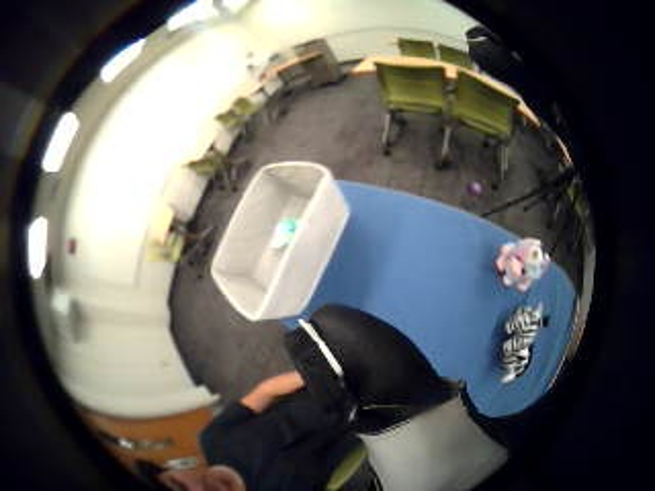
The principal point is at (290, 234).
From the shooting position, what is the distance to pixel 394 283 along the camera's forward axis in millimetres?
317

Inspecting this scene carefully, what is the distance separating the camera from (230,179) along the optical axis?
2401 millimetres

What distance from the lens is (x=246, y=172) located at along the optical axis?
7.221ft

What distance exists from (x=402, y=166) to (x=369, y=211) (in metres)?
1.082

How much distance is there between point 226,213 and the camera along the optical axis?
214.7 cm

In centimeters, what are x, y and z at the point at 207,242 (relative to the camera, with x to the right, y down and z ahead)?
(-125.5, 11.3, 222.1)

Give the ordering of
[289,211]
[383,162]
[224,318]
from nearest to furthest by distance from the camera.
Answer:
[289,211], [383,162], [224,318]

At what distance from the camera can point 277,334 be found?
1.231 meters

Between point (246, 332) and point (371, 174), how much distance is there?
1872 millimetres

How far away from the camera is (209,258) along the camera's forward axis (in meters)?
2.069

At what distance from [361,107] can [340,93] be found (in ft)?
2.120

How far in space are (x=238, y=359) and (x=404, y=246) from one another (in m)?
1.852

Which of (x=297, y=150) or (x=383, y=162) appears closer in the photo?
(x=383, y=162)

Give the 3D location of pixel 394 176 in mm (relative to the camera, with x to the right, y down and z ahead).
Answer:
(819, -464, 1083)

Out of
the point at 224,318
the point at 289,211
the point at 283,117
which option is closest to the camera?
the point at 289,211

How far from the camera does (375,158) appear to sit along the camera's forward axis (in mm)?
1211

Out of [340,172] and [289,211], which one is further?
[340,172]

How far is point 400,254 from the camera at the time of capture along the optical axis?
328 mm

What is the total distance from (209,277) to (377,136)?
8.440ft

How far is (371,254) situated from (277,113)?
3099 mm

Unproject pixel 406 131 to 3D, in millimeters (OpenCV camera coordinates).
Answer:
(1090, -980, 1113)

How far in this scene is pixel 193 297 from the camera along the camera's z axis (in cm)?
208.0
